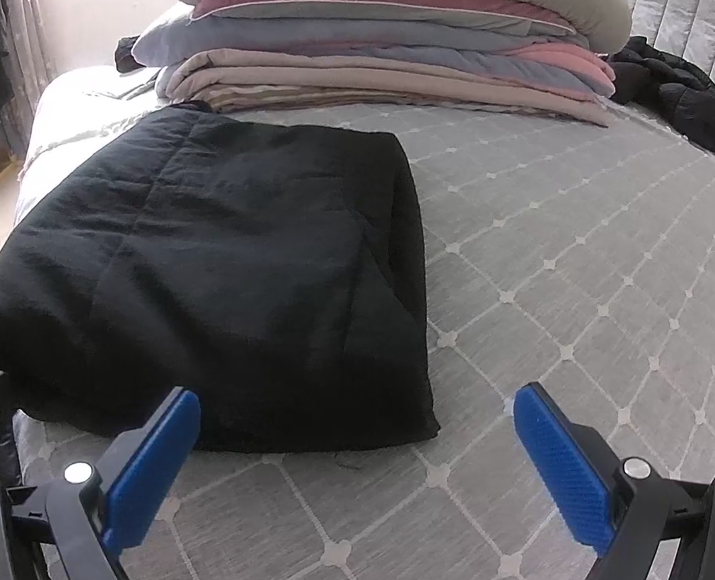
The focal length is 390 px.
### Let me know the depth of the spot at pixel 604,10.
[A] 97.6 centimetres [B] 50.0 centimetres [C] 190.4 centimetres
B

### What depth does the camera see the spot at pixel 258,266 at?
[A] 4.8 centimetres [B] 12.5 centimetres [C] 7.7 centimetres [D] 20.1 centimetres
D

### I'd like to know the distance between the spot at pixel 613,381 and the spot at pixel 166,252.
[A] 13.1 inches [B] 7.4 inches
A

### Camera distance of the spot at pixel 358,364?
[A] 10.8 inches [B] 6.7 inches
B

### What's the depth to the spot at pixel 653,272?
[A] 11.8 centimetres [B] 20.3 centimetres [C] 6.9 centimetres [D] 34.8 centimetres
D

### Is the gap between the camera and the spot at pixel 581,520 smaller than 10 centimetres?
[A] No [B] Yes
B

